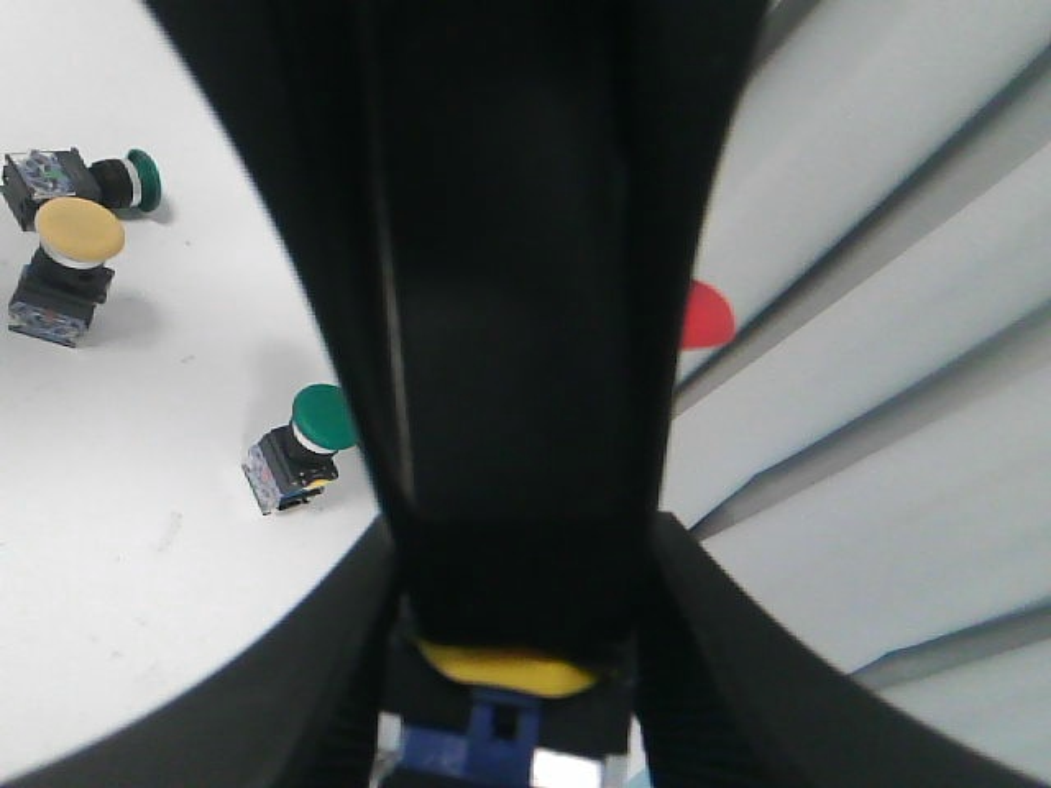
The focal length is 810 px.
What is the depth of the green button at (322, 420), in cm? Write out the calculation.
Real size ≈ 3.7 cm
Endpoints: (312, 386), (332, 451)
Apparent size = sqrt((332 - 312)^2 + (451 - 386)^2) = 68 px
Distance = focal length * real size / apparent size = 810 * 3.7 / 68 = 44.1 cm
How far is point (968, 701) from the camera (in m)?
0.458
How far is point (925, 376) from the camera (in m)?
0.446
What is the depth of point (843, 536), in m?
0.484
